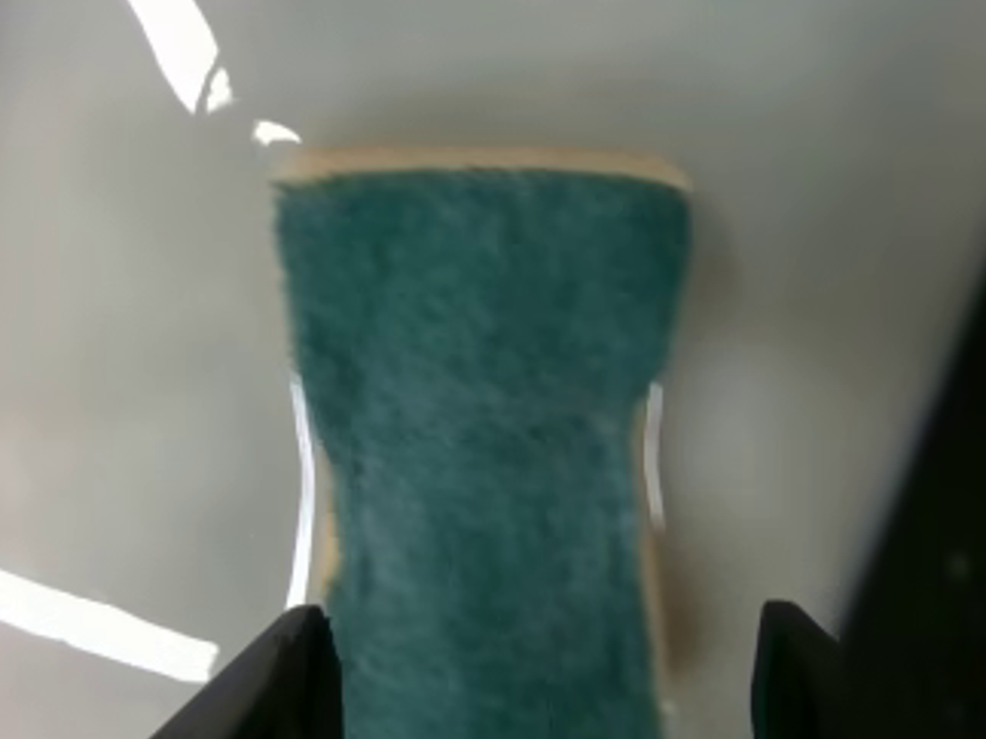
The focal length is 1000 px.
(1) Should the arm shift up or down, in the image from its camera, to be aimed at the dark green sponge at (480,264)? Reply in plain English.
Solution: Looks like up.
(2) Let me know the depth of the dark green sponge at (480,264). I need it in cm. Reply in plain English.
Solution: It's about 12.4 cm away.
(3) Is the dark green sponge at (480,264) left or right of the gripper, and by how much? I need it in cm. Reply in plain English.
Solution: My estimate is 0.8 cm to the left.
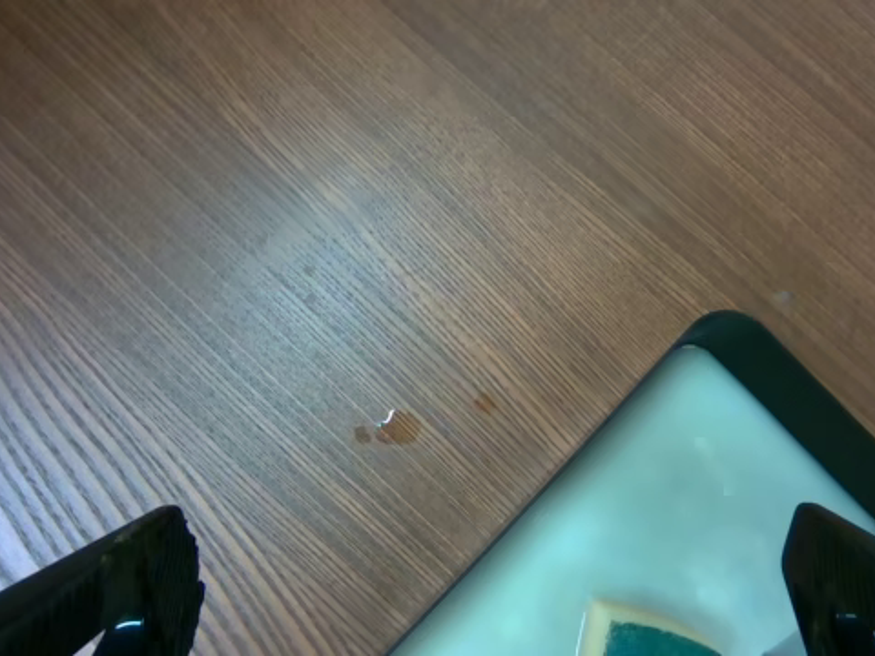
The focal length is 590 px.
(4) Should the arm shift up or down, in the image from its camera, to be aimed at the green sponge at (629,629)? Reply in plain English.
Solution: Looks like down.
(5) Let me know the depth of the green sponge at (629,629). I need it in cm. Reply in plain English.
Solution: It's about 24.0 cm away.
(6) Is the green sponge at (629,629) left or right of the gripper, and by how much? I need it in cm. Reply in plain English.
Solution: My estimate is 5.7 cm to the right.
